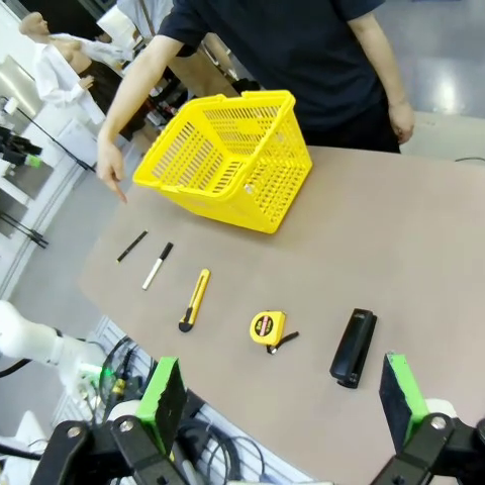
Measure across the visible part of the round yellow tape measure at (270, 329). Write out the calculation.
Physical size ~ 6.9 cm
Edges: (259, 313), (281, 344)
Size in the image = sqrt((281 - 259)**2 + (344 - 313)**2) = 38 px
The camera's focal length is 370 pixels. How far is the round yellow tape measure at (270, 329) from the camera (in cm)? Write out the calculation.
Distance from the camera = focal length * physical size / size in the image = 370 * 6.9 / 38 = 67.2 cm
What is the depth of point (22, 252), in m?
3.647
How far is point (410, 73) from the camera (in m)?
2.127
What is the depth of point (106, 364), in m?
1.005
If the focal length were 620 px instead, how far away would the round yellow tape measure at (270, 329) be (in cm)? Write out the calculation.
Distance from the camera = focal length * physical size / size in the image = 620 * 6.9 / 38 = 112.6 cm
